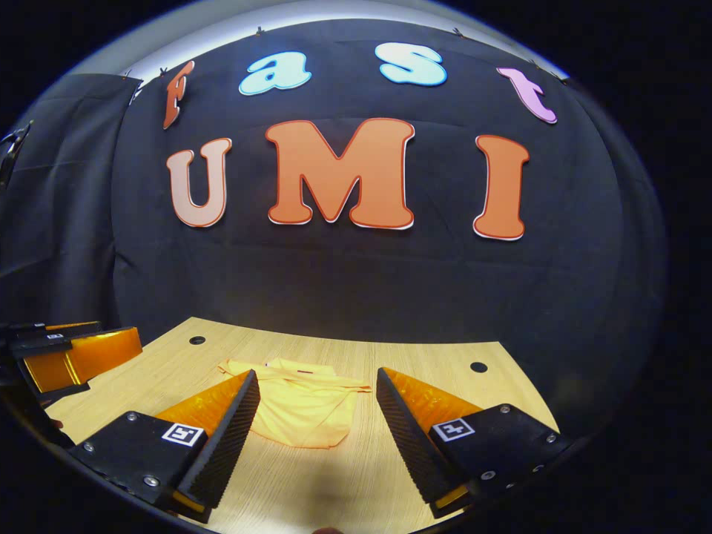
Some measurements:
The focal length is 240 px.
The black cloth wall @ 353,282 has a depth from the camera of 61cm.
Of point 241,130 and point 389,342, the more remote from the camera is point 389,342.
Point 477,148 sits 46cm from the camera.
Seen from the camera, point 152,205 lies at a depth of 54cm.
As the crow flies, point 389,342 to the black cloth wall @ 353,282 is 24cm.
